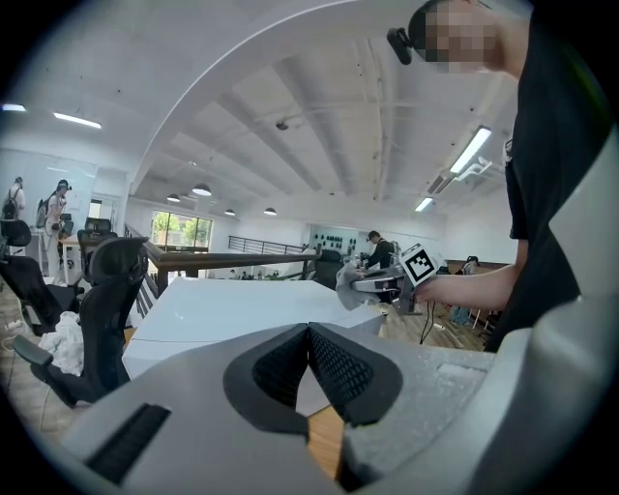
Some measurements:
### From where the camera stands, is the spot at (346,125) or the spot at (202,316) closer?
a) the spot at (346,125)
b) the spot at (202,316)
b)

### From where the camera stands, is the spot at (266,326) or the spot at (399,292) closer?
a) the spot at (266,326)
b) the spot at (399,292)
a)

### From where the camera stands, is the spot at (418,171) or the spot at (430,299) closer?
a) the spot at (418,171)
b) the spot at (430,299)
b)

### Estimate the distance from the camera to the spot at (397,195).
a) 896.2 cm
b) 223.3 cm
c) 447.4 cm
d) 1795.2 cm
c)

